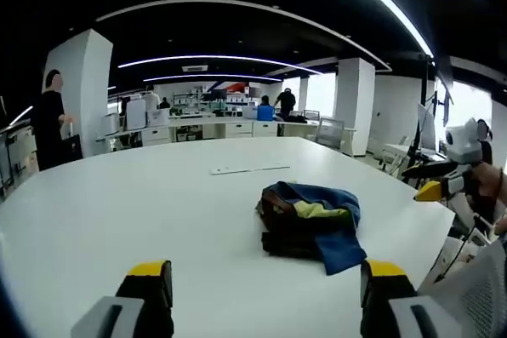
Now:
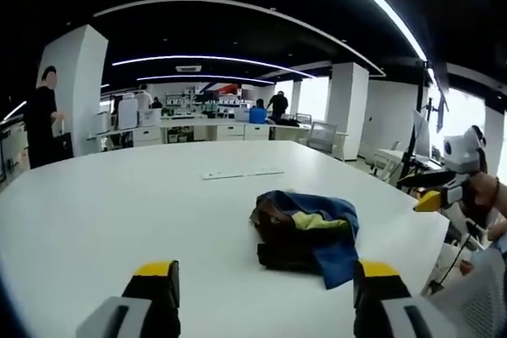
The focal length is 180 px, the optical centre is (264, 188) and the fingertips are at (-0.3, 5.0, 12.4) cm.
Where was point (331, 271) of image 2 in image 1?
[332, 258]
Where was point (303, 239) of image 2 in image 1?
[305, 228]
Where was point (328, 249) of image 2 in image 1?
[330, 237]
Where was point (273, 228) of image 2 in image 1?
[277, 218]
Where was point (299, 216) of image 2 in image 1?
[300, 205]
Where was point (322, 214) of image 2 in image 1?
[324, 204]
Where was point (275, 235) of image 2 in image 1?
[278, 224]
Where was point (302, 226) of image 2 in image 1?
[303, 215]
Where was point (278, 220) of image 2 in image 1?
[281, 209]
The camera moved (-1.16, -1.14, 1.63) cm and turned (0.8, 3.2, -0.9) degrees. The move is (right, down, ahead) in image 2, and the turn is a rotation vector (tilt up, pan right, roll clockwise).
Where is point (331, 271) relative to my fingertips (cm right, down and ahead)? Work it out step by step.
Match in image 1: (332, 258)
Lens distortion: too large to triangulate
Estimated depth ≈ 24.3 cm
Right of the camera ≈ 10.4 cm
Down from the camera ≈ 12.8 cm
Offset = (right, down, depth) - fingertips = (10.4, 12.8, 24.3) - (-0.3, 5.0, 12.4) = (10.7, 7.8, 11.9) cm
Is that point where the fingertips would close? no
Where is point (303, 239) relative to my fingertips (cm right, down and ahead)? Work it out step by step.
Match in image 1: (305, 228)
Lens distortion: small
With the camera's turn undone = (305, 228) rotated by (-0.8, -3.2, 0.9) degrees = (294, 231)
Shift in x = 294 - 303 = -9 px, too small to triangulate
Estimated depth ≈ 27.4 cm
Right of the camera ≈ 6.2 cm
Down from the camera ≈ 8.2 cm
Offset = (right, down, depth) - fingertips = (6.2, 8.2, 27.4) - (-0.3, 5.0, 12.4) = (6.5, 3.2, 15.0) cm
Is that point where the fingertips would close? no
